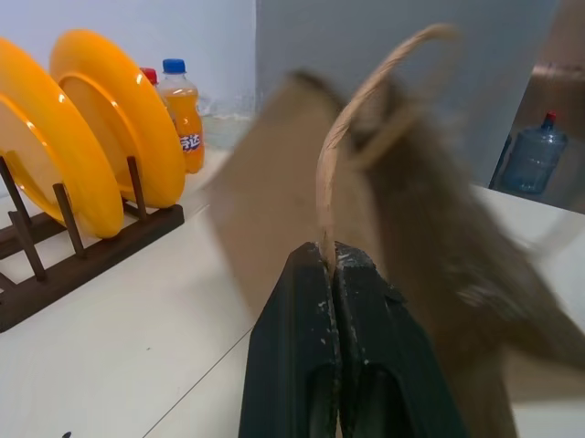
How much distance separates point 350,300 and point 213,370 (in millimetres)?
238

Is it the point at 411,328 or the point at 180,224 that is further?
the point at 180,224

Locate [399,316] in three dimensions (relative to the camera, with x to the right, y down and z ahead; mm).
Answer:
(20, 18, 67)

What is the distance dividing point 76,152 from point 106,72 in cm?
8.6

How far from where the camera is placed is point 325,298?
0.069m

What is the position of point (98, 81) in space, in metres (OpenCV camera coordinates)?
(-0.174, -0.125, 0.320)

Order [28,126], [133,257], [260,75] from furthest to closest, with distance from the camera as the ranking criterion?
[260,75], [133,257], [28,126]

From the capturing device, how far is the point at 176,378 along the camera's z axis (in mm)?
267

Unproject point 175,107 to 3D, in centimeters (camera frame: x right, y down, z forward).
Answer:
(-15.4, -14.9, 47.2)

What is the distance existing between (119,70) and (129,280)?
196 mm

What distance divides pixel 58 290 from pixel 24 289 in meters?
0.026

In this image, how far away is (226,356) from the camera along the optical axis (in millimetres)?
283

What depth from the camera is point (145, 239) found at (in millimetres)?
394

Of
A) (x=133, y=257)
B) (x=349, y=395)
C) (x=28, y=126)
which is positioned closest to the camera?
(x=349, y=395)

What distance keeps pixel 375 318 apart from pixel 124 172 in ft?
1.247

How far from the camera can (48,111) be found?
0.839 feet

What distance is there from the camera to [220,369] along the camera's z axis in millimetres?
274

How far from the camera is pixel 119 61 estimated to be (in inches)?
12.17

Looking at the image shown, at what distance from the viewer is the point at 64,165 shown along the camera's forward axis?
28.1cm

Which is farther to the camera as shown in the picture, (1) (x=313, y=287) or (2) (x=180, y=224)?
(2) (x=180, y=224)

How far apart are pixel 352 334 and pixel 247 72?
0.789m

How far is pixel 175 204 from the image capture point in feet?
1.403

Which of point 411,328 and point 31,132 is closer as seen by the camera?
point 411,328
